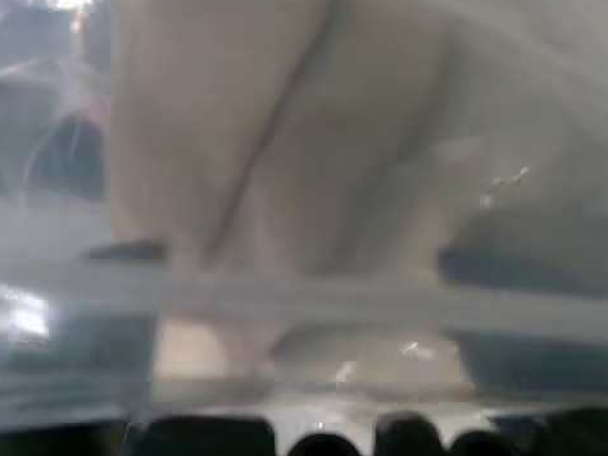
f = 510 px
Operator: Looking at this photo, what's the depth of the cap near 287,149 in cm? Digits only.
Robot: 13.6
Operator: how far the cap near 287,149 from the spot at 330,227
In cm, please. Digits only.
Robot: 2.4
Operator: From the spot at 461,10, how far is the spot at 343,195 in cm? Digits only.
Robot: 5.6
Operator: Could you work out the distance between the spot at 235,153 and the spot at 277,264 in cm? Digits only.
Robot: 3.3
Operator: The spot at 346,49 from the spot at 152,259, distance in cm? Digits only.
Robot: 7.9
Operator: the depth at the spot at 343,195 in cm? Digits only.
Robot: 13.6
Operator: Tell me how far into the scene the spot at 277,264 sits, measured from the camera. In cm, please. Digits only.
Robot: 13.6
